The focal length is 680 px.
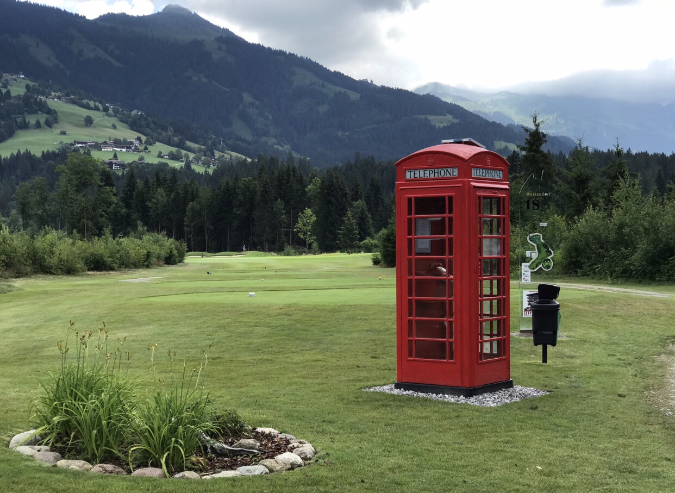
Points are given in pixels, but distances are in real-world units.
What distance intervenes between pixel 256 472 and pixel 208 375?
6.29m

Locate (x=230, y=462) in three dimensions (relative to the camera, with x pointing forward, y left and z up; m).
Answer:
(6.79, 1.08, -2.17)

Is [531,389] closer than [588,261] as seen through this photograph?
Yes

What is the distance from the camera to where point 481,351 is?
1041 cm

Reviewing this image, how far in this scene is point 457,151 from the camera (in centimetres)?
1014

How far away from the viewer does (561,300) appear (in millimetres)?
22547

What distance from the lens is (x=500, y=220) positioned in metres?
10.5

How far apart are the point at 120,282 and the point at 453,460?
3237 centimetres

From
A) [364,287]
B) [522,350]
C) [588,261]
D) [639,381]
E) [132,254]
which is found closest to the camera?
[639,381]

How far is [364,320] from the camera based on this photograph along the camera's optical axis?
60.4 feet

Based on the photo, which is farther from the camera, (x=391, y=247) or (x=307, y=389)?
(x=391, y=247)

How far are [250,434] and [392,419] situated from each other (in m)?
2.16

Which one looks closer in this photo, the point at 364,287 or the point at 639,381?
the point at 639,381

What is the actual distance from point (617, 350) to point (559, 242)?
28.1 metres

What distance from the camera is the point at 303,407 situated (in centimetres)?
959

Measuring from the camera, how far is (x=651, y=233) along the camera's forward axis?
36938mm

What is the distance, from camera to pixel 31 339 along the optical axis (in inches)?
675

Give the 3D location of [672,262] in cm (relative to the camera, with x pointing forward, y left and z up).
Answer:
(3506, -1739, -82)

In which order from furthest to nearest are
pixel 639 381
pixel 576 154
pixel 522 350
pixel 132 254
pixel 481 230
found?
pixel 576 154 > pixel 132 254 > pixel 522 350 > pixel 639 381 > pixel 481 230

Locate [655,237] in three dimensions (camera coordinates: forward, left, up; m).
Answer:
(36.31, -17.07, 0.47)

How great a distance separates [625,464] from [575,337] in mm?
10235

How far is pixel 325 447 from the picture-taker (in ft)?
24.5

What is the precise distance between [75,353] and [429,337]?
8.98 metres
